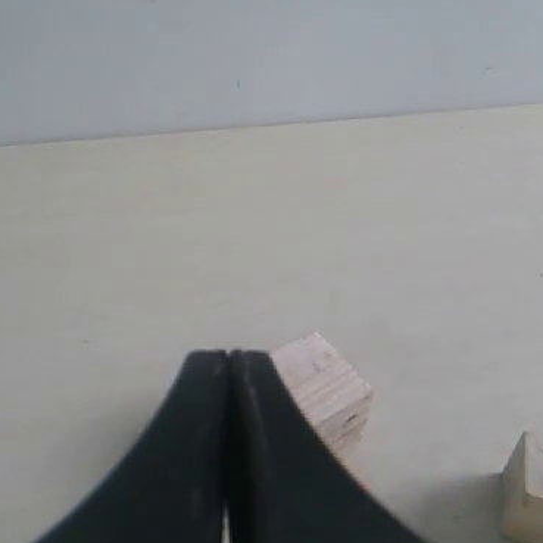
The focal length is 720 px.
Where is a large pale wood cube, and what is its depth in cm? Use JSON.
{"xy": [333, 395], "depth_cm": 37.0}
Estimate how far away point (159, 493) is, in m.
0.08
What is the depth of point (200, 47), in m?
0.60
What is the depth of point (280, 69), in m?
0.63
